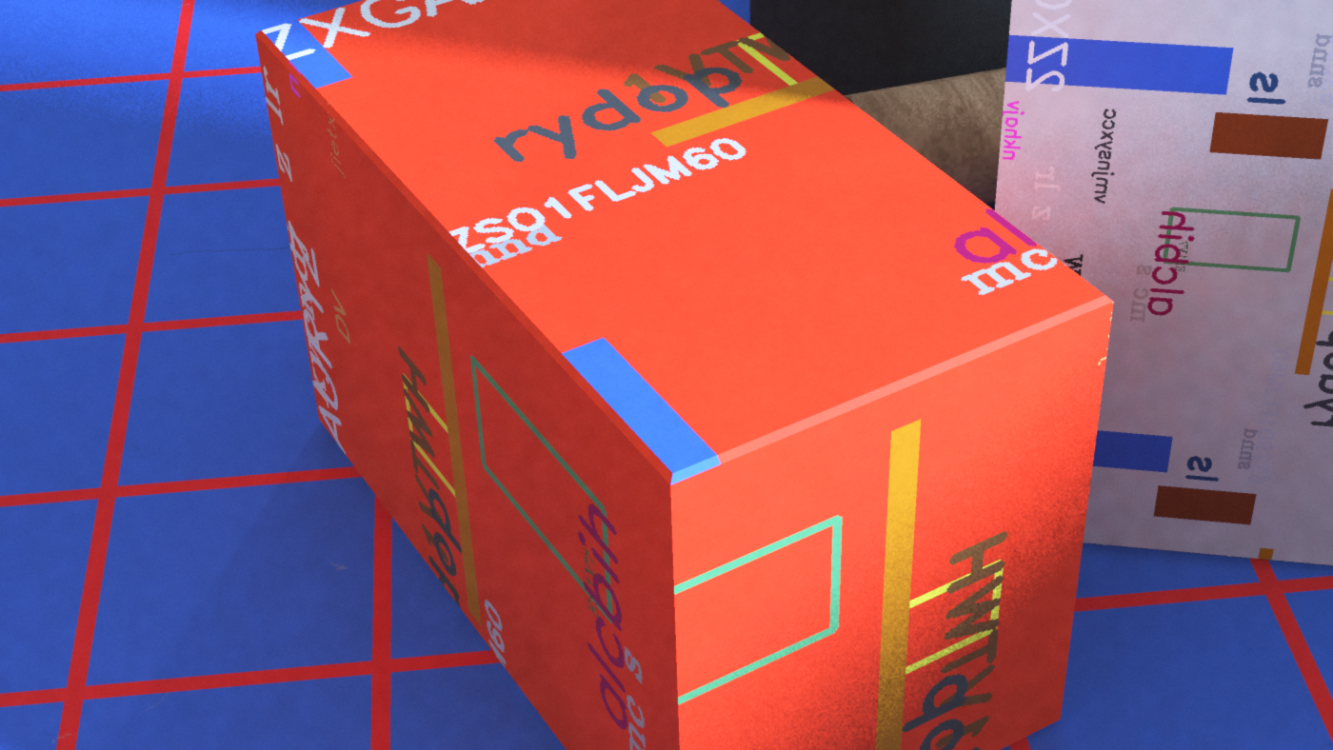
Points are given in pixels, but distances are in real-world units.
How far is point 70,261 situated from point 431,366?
13.6cm

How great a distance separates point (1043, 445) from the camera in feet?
0.889

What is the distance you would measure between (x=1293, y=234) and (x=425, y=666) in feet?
0.463

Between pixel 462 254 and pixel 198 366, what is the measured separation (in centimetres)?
12.3

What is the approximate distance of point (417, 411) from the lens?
31.4 centimetres

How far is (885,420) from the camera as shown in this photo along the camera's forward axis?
252 millimetres

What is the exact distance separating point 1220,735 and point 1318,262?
0.227 feet

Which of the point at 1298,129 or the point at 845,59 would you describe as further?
the point at 845,59

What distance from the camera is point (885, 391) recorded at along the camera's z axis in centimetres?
24.9

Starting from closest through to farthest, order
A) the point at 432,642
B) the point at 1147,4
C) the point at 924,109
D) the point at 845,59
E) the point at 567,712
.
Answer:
the point at 1147,4 → the point at 567,712 → the point at 432,642 → the point at 924,109 → the point at 845,59

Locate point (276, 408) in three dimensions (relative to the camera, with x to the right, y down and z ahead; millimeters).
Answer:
(-68, 6, 372)

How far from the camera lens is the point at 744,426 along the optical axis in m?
0.244

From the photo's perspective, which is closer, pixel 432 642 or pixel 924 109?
pixel 432 642

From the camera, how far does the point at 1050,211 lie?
301mm

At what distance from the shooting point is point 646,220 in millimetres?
278

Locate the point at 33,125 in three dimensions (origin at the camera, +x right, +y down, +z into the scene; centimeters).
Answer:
(-13.3, -5.2, 44.8)

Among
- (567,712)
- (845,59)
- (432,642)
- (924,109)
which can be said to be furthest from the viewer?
(845,59)

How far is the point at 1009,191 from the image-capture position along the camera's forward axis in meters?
0.300

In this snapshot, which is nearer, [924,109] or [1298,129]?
[1298,129]

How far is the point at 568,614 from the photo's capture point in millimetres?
285

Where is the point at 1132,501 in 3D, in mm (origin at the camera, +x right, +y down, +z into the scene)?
(72, 20, 331)

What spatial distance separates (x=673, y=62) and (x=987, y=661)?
0.096 m

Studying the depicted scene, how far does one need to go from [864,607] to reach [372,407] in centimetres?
10.0
